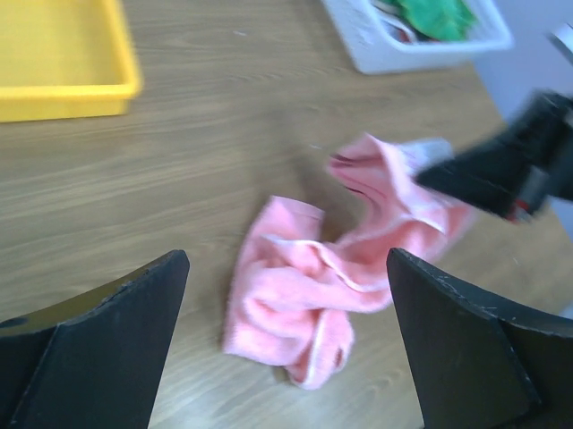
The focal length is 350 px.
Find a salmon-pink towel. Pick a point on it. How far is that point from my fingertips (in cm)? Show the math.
Where the fingertips would meet: pixel (285, 258), depth ≈ 14.9 cm
Salmon-pink towel: pixel (297, 285), depth ≈ 35.0 cm
Ahead = object depth - fingertip depth = 35.0 - 14.9 = 20.1 cm
Right of the fingertips ≈ 1.0 cm
Down from the fingertips ≈ 5.1 cm
Distance = √(ahead² + right² + down²) = √(20.1² + 1.0² + 5.1²) = 20.8 cm
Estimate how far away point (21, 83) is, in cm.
37.2
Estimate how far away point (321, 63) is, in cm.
57.6
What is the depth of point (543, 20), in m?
0.692
